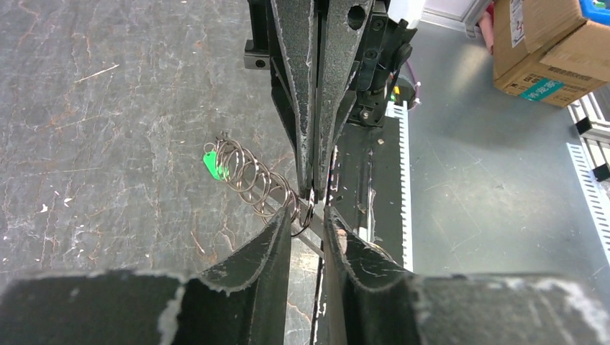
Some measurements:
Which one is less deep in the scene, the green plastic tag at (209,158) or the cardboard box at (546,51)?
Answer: The green plastic tag.
